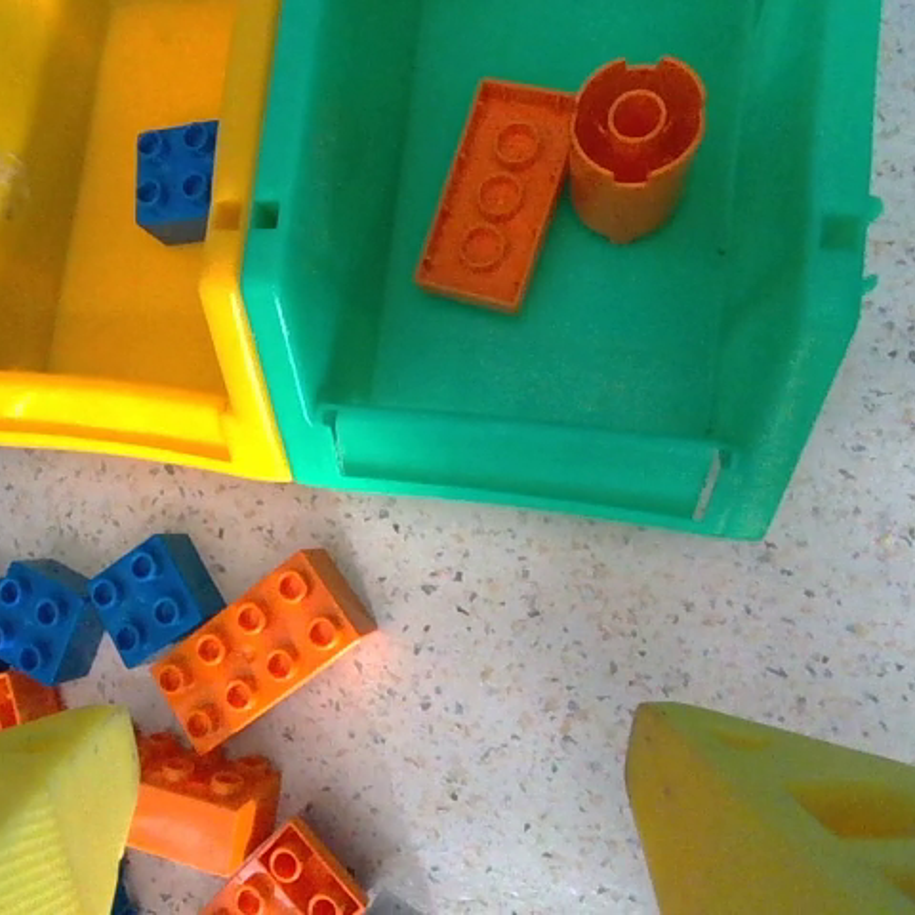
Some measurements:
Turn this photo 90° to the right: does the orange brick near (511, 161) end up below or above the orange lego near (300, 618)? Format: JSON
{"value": "below"}
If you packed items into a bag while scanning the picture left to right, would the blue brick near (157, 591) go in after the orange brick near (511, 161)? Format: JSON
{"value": "no"}
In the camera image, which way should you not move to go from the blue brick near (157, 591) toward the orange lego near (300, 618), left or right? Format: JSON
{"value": "left"}
